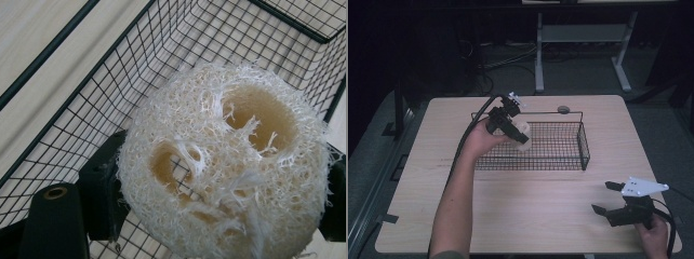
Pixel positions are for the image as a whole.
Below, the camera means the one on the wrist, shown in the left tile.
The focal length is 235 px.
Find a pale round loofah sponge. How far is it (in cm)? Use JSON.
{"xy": [227, 162], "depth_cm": 5.4}
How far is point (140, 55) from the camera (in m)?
0.240
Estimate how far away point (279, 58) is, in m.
0.253
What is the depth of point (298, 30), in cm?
26.2
